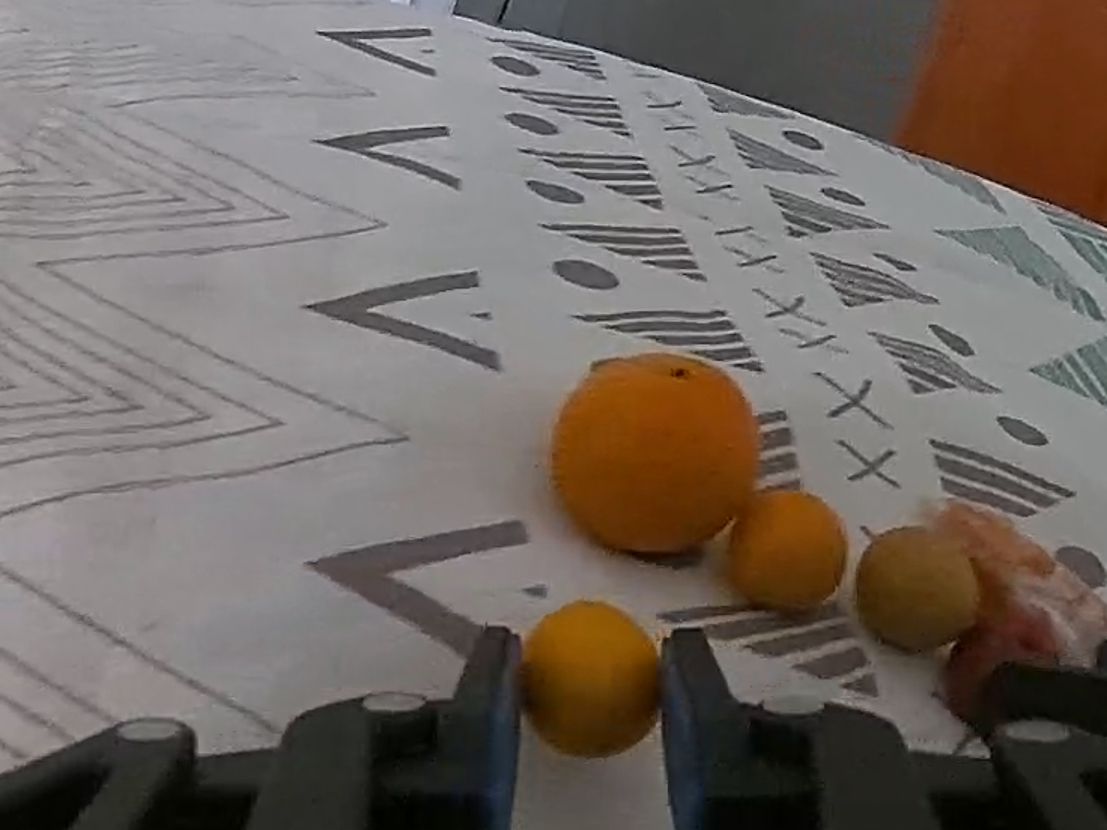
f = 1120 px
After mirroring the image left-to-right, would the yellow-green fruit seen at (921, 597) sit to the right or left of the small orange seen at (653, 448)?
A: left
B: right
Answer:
A
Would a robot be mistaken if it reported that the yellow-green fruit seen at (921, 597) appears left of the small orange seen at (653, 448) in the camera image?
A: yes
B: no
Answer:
A
